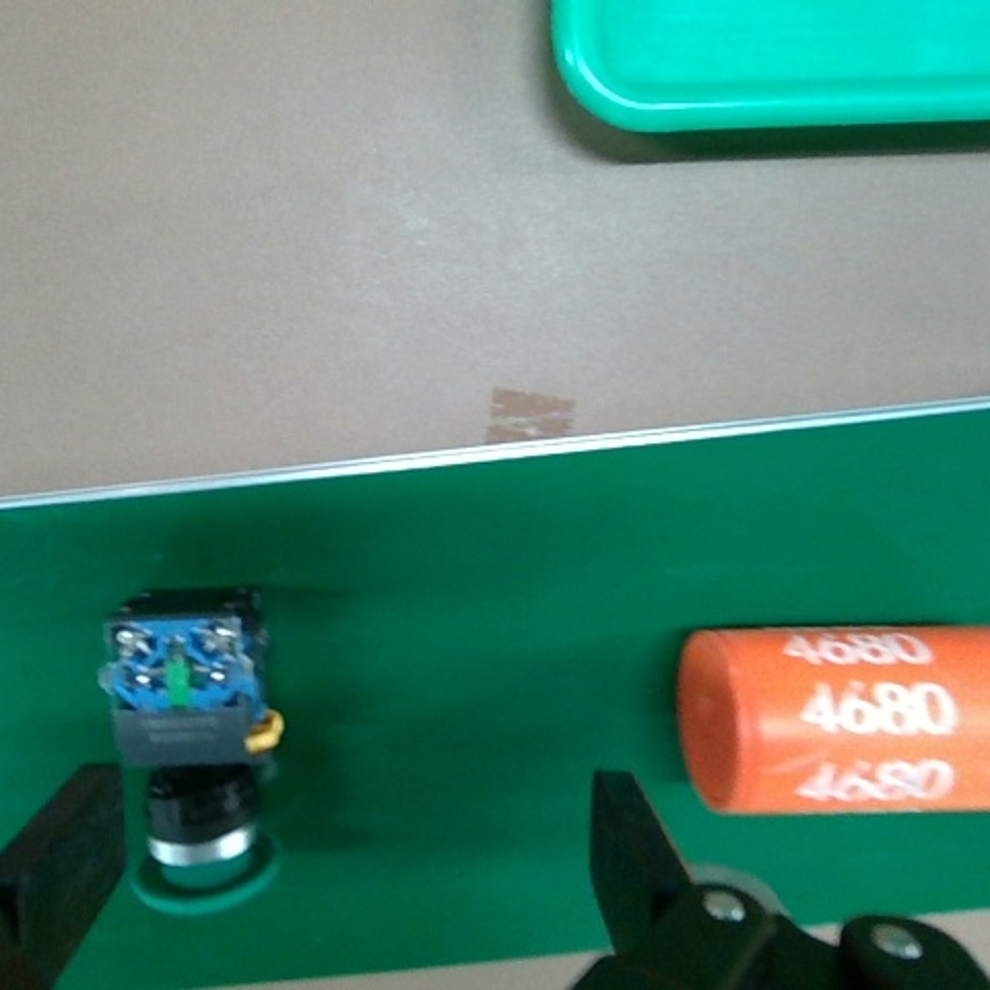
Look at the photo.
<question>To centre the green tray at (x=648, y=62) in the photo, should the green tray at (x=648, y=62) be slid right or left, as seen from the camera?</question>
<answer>Left.</answer>
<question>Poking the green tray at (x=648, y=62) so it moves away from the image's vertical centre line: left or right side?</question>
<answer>Left.</answer>
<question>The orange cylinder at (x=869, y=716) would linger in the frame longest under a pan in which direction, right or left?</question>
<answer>Right.</answer>
